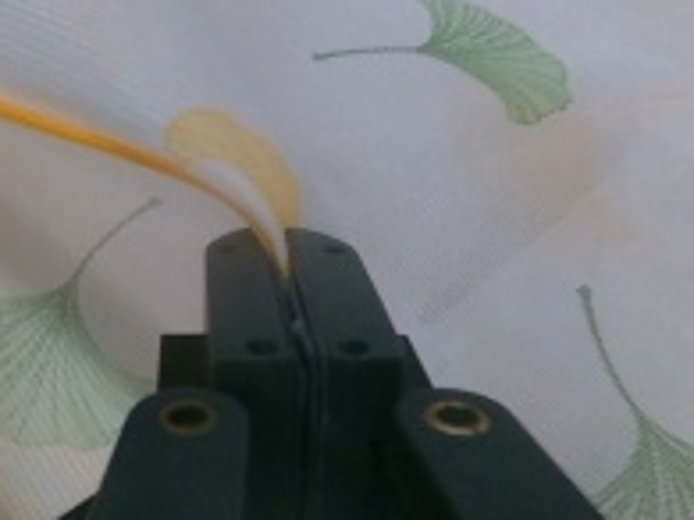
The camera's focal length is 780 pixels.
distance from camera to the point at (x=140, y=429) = 67 millimeters
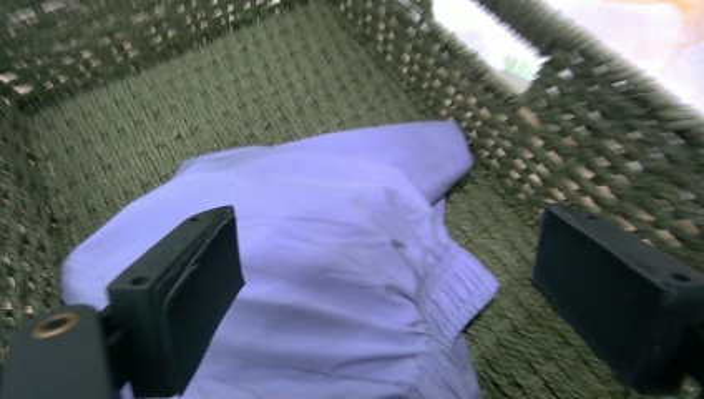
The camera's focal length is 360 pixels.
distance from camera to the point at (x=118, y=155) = 247 millimeters
